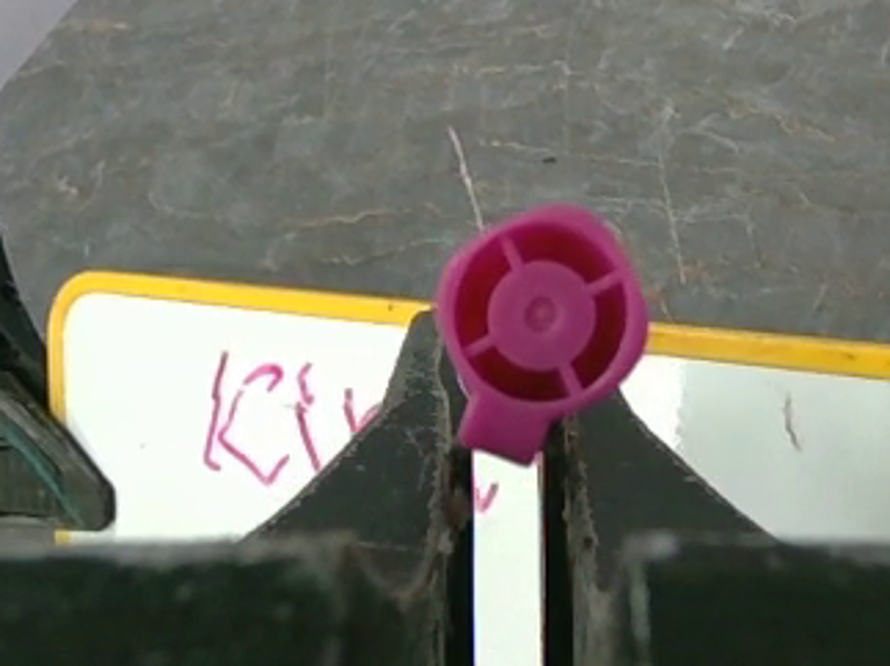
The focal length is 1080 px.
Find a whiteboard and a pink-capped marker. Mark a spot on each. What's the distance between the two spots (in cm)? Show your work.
Whiteboard: at (210, 392), depth ~ 27.7 cm
Pink-capped marker: at (541, 309), depth ~ 8.9 cm
Difference across the image ~ 9.1 cm
Depth difference = 27.7 - 8.9 = 18.8 cm
Straight-line distance = sqrt(difference across the image**2 + depth difference**2) = sqrt(9.1**2 + 18.8**2) = 20.9 cm
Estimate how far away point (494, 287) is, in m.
0.09
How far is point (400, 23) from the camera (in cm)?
53.7
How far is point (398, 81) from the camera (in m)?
0.51
